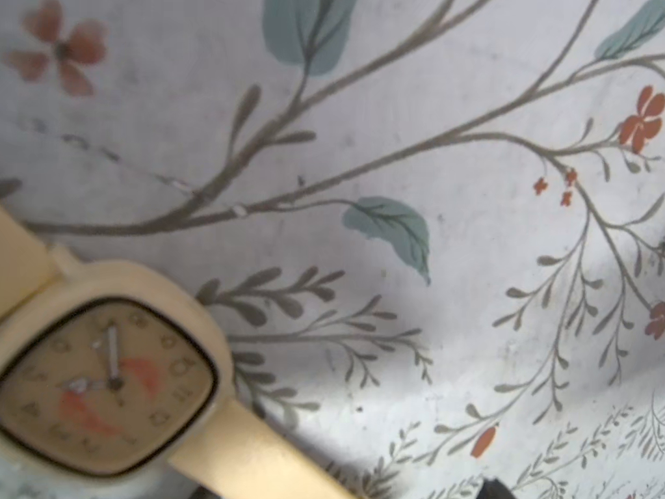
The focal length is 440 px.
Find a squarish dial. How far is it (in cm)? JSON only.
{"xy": [107, 387], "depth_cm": 7.0}
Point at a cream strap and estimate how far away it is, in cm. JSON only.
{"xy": [233, 455], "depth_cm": 8.6}
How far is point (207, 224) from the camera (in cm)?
7.0
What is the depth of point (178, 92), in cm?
6.2
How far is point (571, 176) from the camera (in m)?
0.102
